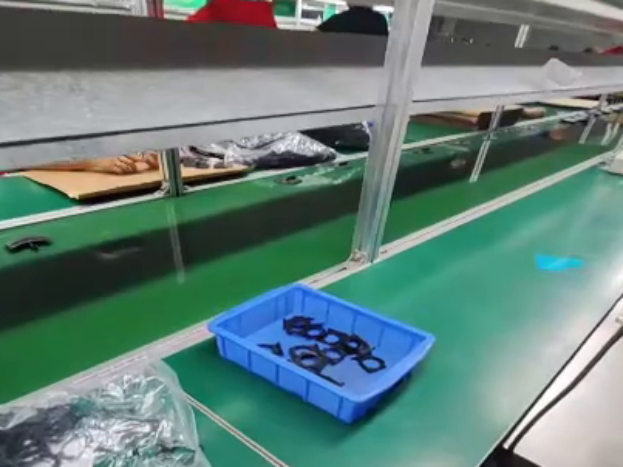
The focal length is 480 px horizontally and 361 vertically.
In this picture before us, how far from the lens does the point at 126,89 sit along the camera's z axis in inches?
23.12

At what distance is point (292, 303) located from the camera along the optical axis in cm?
72.6

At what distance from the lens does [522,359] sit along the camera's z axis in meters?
0.736

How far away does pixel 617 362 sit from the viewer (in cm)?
75.7

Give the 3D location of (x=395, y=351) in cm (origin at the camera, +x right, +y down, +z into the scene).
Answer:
(11.4, 21.3, 63.0)

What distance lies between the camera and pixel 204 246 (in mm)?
1413

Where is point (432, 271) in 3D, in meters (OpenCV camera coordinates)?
(0.251, 0.108, 0.988)

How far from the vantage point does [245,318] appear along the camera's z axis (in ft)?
2.176

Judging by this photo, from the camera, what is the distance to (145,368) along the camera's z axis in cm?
56.5

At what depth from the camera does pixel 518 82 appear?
1326 millimetres

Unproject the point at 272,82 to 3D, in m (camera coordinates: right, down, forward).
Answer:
(-0.054, -0.274, 0.714)

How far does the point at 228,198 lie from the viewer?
4.611 feet
